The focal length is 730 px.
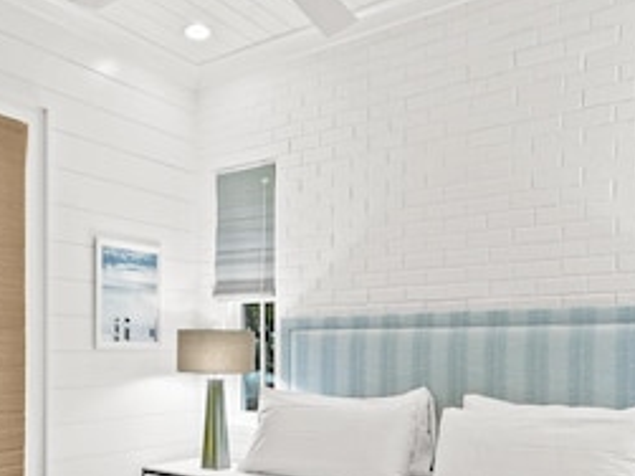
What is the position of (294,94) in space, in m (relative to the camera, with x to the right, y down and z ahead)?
(-0.14, -0.74, 4.08)

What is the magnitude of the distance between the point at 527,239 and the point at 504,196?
0.22 metres

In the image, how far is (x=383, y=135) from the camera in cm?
375

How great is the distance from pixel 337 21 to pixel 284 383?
1912 mm

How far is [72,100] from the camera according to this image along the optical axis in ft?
12.0

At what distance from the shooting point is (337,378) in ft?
11.7

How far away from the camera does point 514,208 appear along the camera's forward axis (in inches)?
131

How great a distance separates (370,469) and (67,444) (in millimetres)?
1533

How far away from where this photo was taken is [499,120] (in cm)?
342

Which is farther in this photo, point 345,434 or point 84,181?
point 84,181

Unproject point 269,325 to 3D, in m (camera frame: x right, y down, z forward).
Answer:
(-0.28, 0.51, 4.13)

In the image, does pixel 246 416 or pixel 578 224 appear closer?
pixel 578 224

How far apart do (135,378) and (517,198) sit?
83.6 inches

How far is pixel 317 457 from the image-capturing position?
295cm

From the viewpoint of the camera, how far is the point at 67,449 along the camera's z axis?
3372 millimetres

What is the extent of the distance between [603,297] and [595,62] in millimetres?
963

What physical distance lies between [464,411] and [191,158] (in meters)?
2.33

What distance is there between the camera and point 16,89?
3.37 metres

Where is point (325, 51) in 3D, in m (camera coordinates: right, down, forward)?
(0.02, -0.94, 3.99)

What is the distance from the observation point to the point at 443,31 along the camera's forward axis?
362 cm
